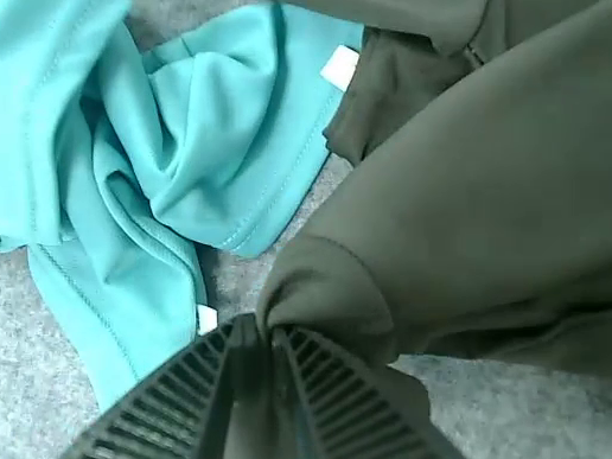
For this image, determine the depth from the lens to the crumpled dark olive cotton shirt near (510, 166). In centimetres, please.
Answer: 16.0
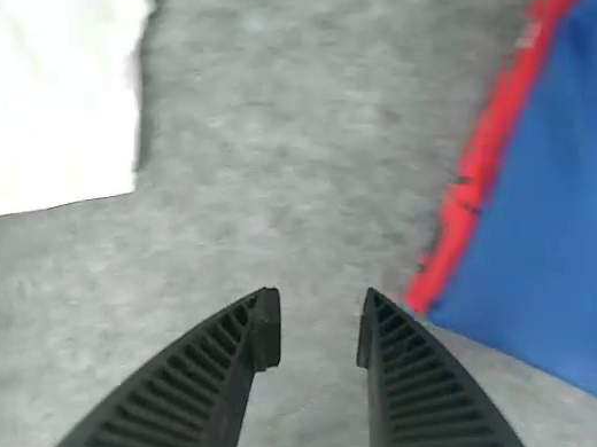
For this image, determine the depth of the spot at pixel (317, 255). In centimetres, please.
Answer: 25.4
